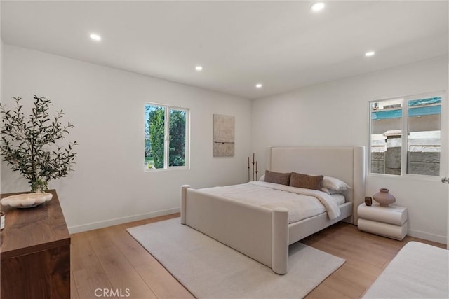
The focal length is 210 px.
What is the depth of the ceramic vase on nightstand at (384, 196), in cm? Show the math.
Endpoints: (379, 189), (393, 203)
Actual span ≈ 30.5 cm
Apparent span = sqrt((393 - 379)^2 + (203 - 189)^2) = 20 px
Depth = focal length * actual span / apparent span = 210 * 30.5 / 20 = 320.2 cm
